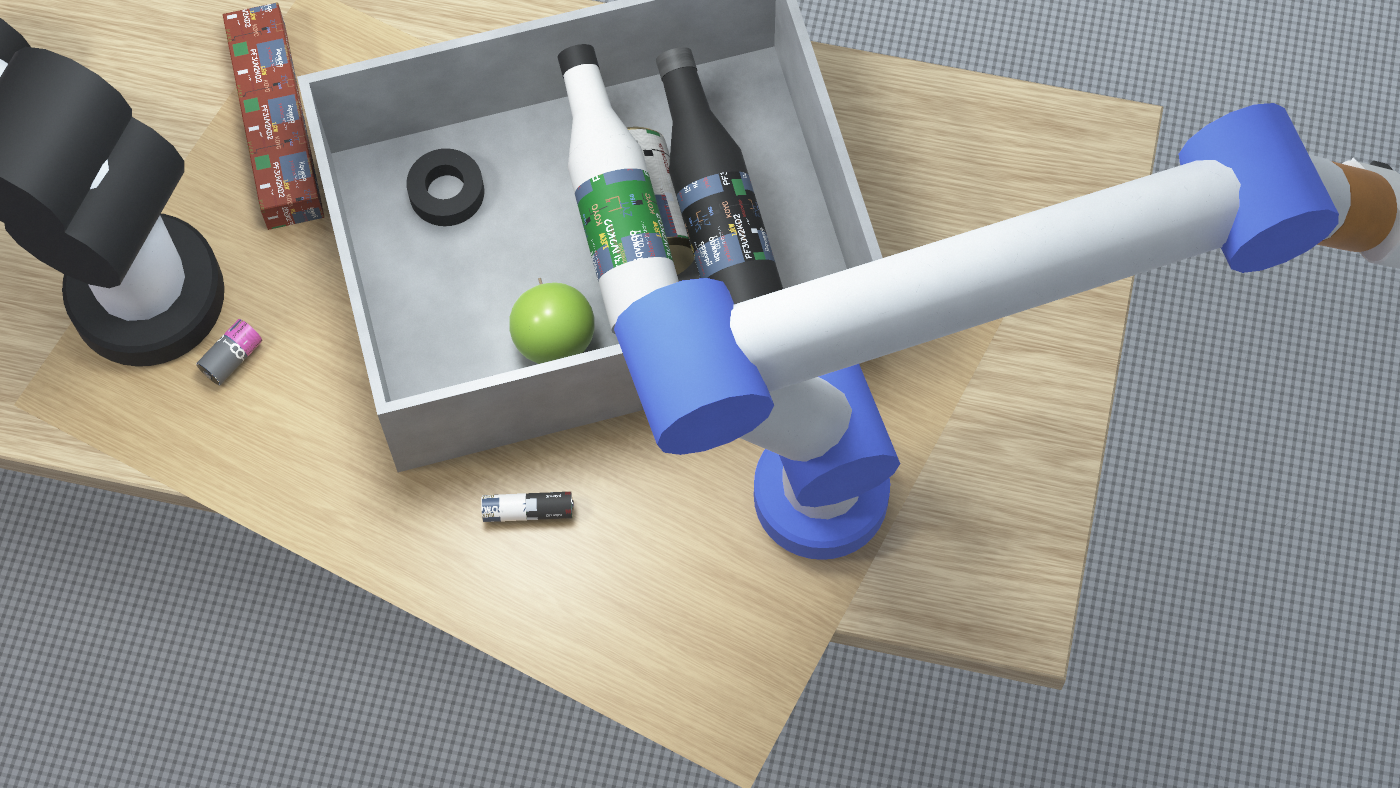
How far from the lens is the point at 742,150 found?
2.044 metres

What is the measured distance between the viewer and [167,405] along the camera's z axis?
1964mm

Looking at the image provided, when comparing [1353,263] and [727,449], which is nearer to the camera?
[727,449]

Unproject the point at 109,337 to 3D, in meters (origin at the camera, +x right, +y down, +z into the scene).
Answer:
(-0.469, -0.045, 1.949)

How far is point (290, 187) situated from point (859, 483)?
21.53 inches

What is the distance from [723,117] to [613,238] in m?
0.232

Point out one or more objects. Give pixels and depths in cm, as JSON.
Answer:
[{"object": "battery", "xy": [229, 352], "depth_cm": 195.4}]

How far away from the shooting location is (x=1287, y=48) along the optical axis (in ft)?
9.491

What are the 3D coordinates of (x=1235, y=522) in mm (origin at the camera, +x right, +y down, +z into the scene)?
(581, 139, 2664)

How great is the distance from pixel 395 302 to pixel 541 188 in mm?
155

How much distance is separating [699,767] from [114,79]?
0.956 meters

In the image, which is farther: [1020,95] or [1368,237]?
[1020,95]

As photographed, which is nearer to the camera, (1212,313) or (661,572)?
(661,572)

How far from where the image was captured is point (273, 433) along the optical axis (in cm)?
195.4

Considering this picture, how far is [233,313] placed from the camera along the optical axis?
6.544 feet

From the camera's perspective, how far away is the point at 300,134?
6.614ft

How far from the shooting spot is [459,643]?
2.622 meters

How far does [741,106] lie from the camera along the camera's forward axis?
206.0cm
